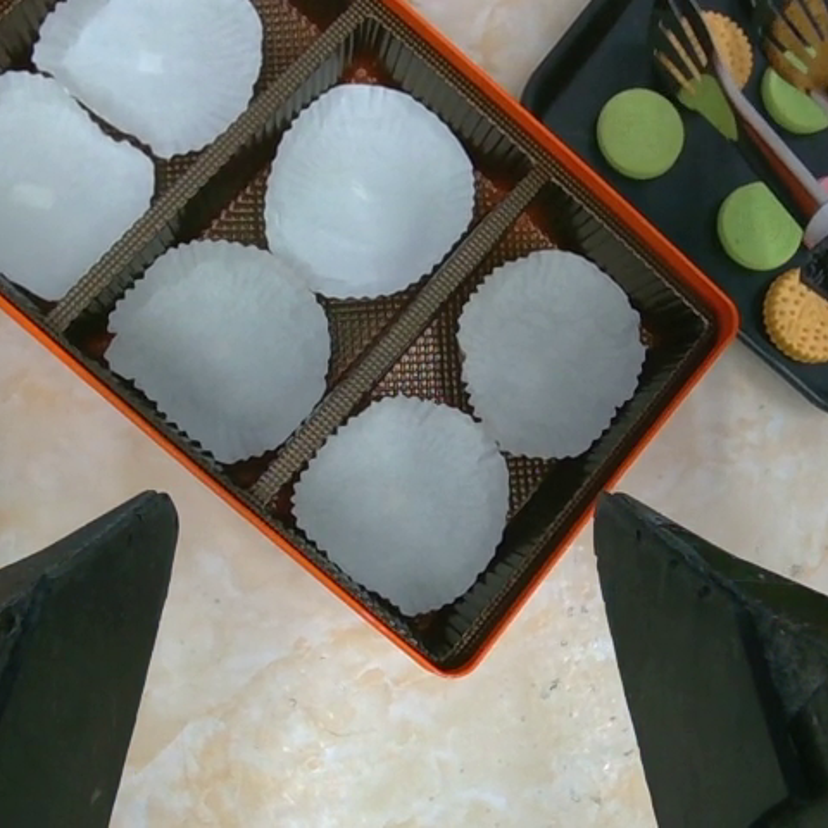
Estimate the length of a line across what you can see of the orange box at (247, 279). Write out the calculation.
True span ≈ 20.3 cm
Opposite edges: (130, 417), (449, 44)
Apparent span = √((449 - 130)² + (417 - 44)²) = 491 px
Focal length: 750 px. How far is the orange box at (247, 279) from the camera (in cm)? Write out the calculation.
Depth = focal length · true span / apparent span = 750 · 20.3 / 491 = 31.0 cm
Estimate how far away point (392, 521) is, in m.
0.328
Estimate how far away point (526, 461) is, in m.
0.340
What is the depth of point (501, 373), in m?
0.335
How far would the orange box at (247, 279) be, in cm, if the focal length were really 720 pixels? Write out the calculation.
Depth = focal length · true span / apparent span = 720 · 20.3 / 491 = 29.8 cm
